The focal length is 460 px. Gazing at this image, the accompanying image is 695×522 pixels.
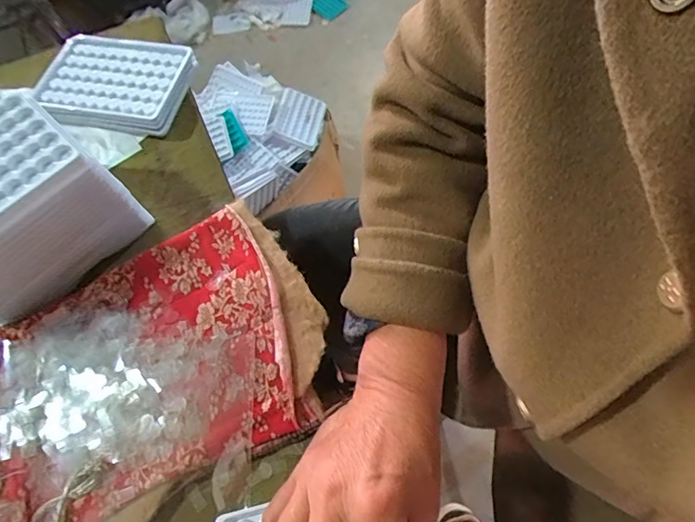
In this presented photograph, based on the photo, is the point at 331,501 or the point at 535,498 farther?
the point at 535,498

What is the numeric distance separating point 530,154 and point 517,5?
0.180 ft

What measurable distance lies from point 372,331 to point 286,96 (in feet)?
2.47

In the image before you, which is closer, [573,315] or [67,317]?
[573,315]

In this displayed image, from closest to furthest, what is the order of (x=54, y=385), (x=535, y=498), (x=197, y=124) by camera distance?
1. (x=54, y=385)
2. (x=535, y=498)
3. (x=197, y=124)

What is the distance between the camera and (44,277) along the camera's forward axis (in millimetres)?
326

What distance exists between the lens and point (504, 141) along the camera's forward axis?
191mm

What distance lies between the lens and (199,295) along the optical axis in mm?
337

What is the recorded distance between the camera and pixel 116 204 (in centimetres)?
33.3

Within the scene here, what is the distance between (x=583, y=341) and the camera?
205mm

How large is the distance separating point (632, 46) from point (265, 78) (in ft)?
2.99

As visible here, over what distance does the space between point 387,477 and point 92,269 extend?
10.70 inches

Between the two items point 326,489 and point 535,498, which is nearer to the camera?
point 326,489

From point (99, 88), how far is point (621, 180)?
1.403 feet

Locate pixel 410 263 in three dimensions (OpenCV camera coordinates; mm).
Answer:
(40, 1, 291)

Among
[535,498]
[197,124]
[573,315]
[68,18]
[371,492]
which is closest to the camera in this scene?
[573,315]

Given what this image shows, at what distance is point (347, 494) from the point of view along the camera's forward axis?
0.24m

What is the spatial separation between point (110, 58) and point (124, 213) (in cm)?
19.2

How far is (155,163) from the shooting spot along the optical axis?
16.16 inches

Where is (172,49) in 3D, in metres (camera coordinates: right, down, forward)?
(-0.164, -0.198, 0.432)

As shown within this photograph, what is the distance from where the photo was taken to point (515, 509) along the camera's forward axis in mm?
386

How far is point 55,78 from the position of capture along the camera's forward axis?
425 millimetres

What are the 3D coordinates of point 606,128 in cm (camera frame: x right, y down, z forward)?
(10.0, -5.1, 17.8)
